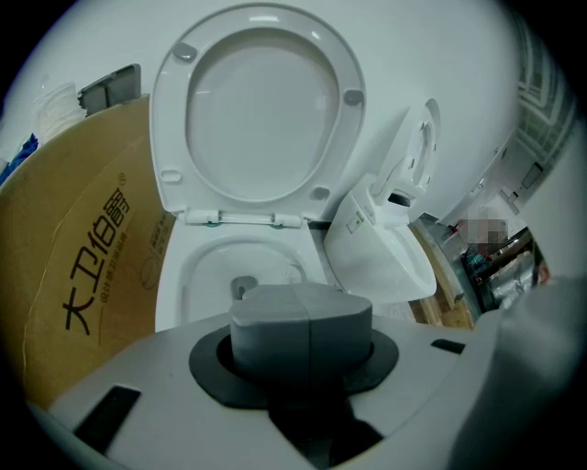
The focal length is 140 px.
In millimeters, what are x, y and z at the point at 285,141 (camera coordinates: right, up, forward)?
(-14, 169, 216)

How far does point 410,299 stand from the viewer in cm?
48.4

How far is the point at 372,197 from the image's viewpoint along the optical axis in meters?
0.543

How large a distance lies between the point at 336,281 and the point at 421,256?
51.2 centimetres

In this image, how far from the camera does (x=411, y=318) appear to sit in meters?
0.775

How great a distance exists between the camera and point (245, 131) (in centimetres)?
18.8

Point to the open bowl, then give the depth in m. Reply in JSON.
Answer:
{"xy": [197, 275], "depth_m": 0.288}

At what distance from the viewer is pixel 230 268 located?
381 millimetres

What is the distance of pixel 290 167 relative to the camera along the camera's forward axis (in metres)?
0.252

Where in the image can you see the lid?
[257,100]

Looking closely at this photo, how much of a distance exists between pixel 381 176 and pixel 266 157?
0.482m

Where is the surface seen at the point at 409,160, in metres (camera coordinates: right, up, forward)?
(0.432, 0.288, 0.387)

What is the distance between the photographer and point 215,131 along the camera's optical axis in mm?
172

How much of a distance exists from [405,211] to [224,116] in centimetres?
86.0

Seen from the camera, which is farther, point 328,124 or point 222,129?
point 328,124

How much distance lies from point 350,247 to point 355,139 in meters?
0.524

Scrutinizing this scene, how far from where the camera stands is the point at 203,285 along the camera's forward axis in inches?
11.96

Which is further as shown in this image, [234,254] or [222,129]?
[234,254]

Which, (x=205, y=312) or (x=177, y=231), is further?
(x=205, y=312)

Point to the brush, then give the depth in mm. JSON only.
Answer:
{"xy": [302, 321], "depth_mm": 54}
